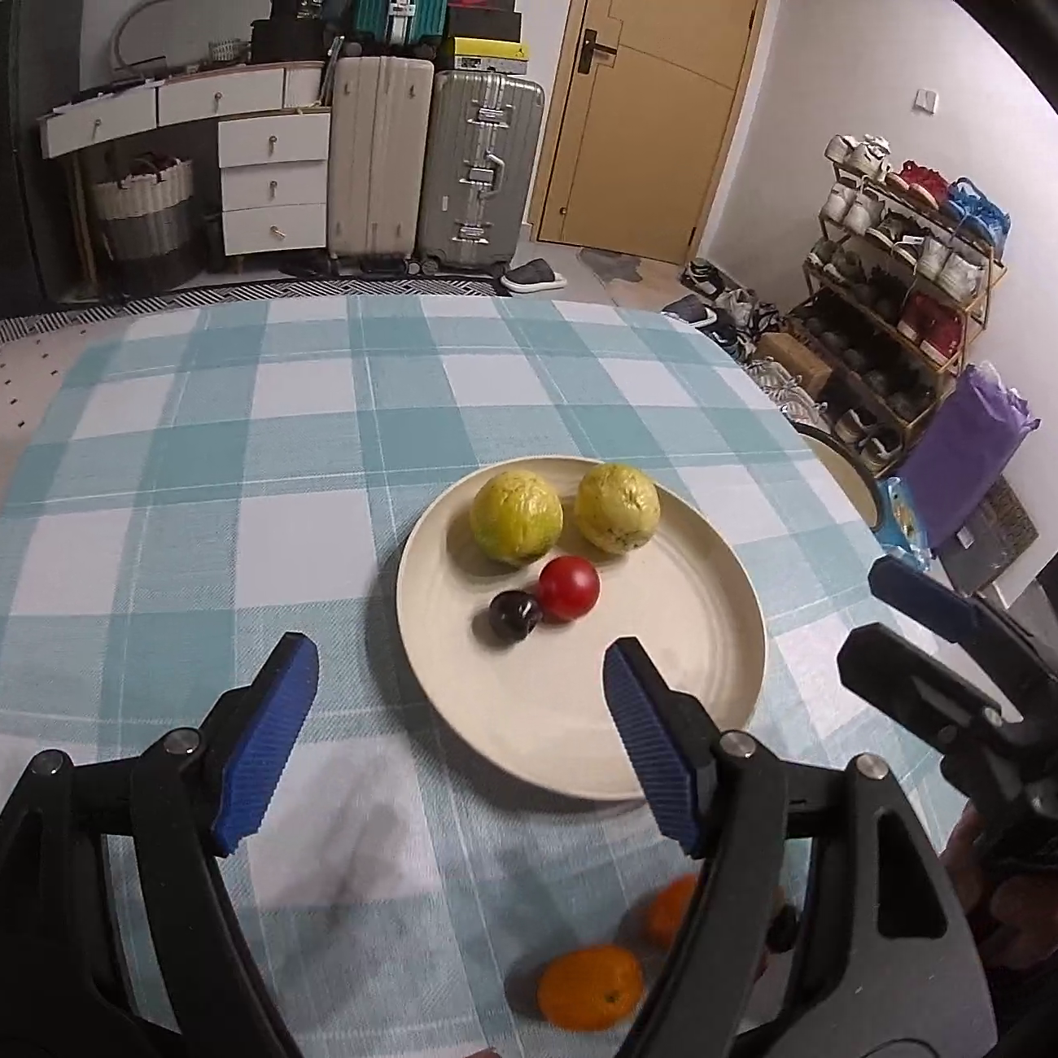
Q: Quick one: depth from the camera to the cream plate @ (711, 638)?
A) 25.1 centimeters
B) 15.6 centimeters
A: A
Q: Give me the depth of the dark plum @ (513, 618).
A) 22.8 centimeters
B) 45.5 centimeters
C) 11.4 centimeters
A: A
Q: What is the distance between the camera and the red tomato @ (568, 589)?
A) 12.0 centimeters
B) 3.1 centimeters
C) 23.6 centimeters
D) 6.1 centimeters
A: C
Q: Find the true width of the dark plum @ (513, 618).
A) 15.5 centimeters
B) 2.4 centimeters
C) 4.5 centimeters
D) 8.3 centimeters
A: B
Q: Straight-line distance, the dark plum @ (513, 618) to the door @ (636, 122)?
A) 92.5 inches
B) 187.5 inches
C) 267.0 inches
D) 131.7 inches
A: A
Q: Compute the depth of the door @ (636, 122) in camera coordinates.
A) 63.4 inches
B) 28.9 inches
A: A
